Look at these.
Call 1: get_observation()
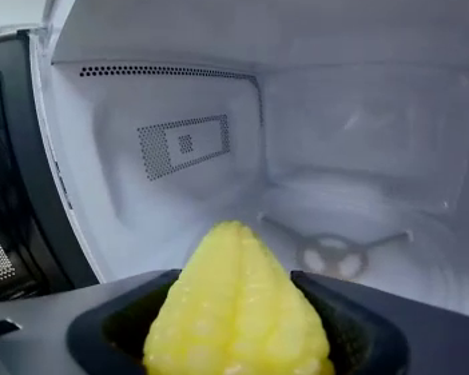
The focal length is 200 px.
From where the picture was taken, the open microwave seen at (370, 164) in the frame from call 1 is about 23cm away.
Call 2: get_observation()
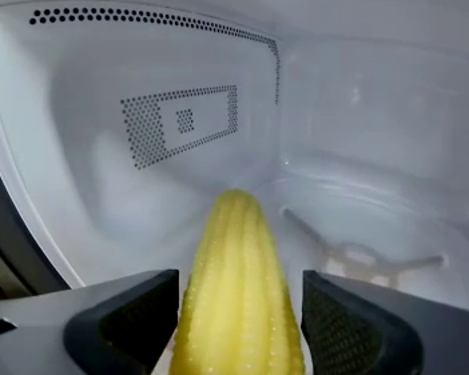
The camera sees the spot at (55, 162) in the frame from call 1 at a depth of 11cm.
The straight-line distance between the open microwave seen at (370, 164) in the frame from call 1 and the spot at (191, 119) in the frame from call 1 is 23cm.
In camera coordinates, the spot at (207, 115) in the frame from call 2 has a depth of 19cm.
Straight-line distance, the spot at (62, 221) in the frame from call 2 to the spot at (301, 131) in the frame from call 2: 26cm.
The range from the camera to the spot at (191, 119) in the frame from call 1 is 22cm.
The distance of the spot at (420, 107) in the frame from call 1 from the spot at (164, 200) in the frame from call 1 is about 30cm.
